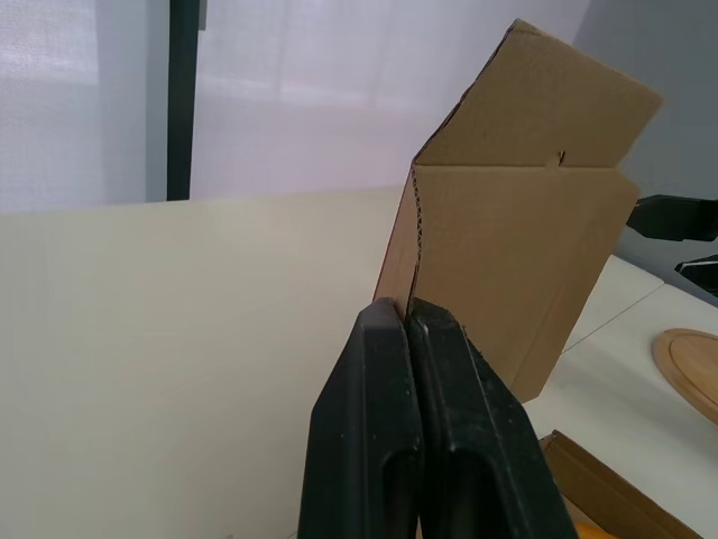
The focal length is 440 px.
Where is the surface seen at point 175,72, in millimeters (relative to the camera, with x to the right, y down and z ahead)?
(-263, -282, 628)

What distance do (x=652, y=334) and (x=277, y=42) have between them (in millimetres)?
673

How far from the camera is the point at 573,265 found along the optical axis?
0.760ft

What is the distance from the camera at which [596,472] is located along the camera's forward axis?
255mm

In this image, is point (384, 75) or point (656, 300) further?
point (384, 75)

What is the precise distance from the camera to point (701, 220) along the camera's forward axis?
0.919 ft

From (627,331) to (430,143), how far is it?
521 millimetres

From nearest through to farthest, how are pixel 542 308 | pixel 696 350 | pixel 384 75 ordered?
pixel 542 308, pixel 696 350, pixel 384 75

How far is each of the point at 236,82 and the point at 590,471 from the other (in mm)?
700

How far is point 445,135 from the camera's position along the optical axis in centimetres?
9.0

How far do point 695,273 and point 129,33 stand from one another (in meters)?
0.680

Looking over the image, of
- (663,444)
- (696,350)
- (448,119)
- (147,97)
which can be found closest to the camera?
(448,119)

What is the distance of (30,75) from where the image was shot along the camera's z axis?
54.7cm

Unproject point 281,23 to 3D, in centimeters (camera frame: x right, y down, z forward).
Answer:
(-12.5, -38.7, 69.0)

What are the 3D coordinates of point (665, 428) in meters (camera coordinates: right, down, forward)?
(0.258, 0.133, 0.373)

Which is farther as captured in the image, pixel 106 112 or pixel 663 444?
pixel 106 112

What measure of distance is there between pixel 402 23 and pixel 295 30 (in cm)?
20.1

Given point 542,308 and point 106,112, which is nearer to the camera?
point 542,308

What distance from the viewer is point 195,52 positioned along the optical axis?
62.8 centimetres

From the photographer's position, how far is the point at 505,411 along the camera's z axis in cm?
6.3

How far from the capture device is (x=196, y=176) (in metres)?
0.761

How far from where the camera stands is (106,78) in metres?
0.600

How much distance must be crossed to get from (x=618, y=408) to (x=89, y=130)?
2.374 ft
